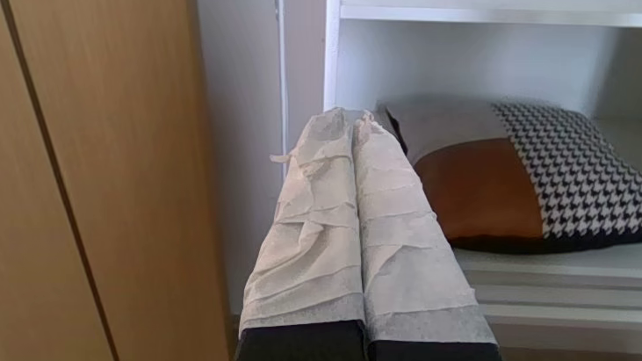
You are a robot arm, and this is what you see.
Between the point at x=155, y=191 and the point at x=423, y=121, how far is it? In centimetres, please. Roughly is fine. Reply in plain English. From the point at x=423, y=121 to the point at x=155, y=191 it is 70 centimetres.
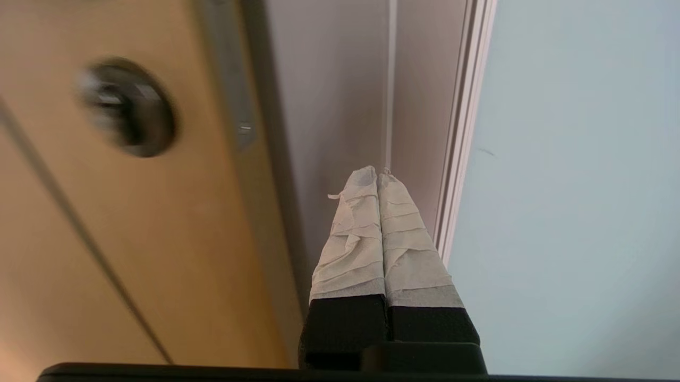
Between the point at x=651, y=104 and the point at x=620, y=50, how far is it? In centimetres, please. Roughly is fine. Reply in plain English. From the point at x=620, y=50 to the point at x=651, y=104 it is 5 centimetres.
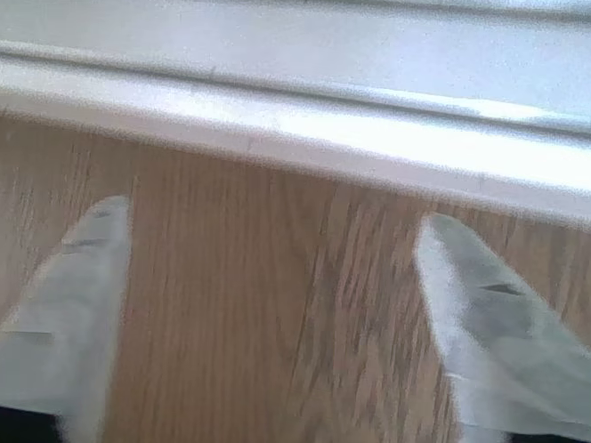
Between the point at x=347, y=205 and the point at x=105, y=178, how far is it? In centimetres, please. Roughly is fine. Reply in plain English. From the point at x=105, y=178 to the point at x=347, y=205 it is 17 centimetres.
